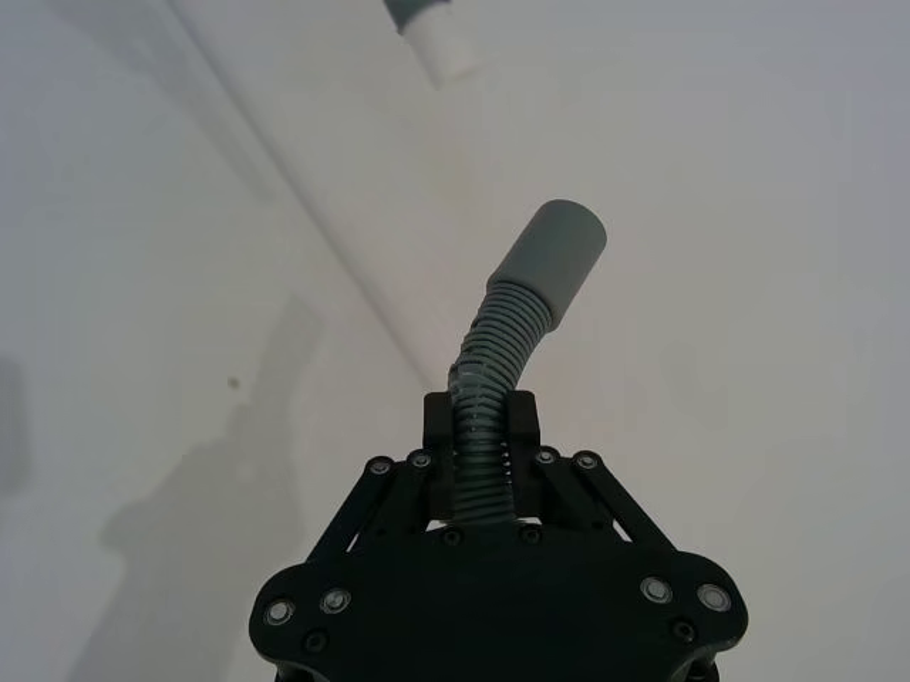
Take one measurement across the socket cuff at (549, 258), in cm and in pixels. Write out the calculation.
Actual size ≈ 2.6 cm
Endpoints: (519, 237), (583, 282)
Apparent size = √((583 − 519)² + (282 − 237)²) = 78 px
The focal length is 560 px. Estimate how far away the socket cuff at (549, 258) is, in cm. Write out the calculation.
Depth = focal length × actual size / apparent size = 560 × 2.6 / 78 = 18.7 cm
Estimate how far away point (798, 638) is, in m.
0.39
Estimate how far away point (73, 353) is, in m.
0.21
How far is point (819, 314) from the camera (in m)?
0.35
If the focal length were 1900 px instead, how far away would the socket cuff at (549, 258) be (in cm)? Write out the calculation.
Depth = focal length × actual size / apparent size = 1900 × 2.6 / 78 = 63.3 cm
